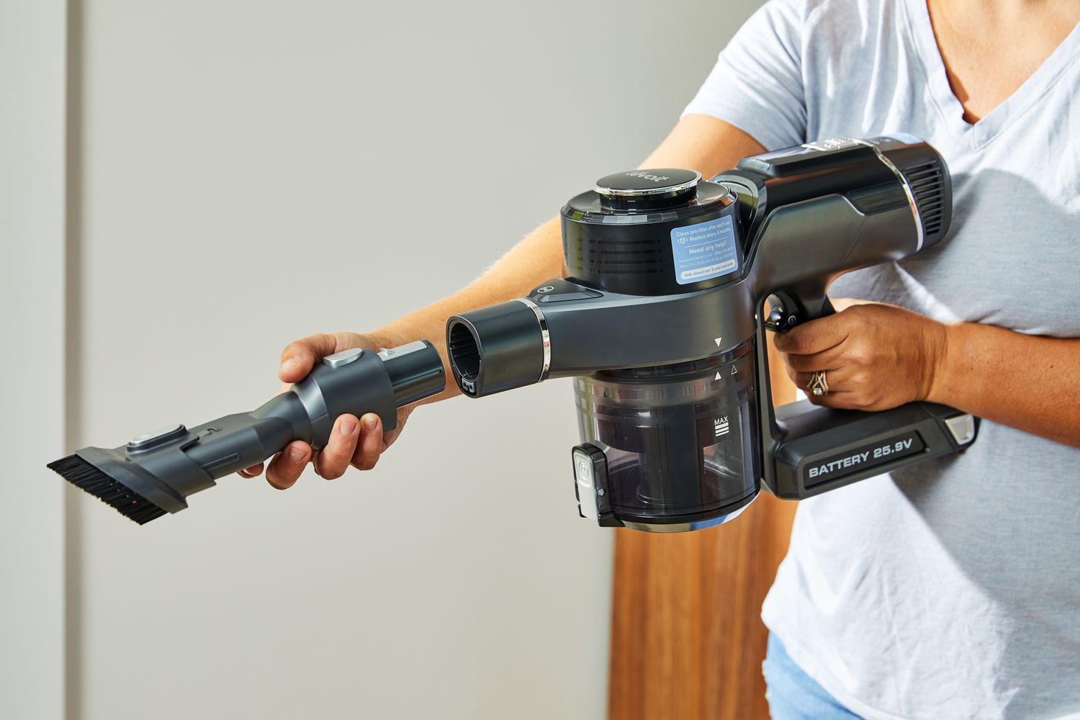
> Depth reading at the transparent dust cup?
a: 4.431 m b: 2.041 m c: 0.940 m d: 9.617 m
c
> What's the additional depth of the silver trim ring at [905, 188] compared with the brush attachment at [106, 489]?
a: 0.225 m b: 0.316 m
a
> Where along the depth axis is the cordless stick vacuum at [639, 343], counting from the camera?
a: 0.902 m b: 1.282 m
a
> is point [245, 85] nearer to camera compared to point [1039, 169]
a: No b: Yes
a
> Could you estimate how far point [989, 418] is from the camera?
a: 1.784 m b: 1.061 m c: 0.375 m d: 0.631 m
b
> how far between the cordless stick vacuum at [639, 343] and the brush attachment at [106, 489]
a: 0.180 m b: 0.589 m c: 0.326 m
c
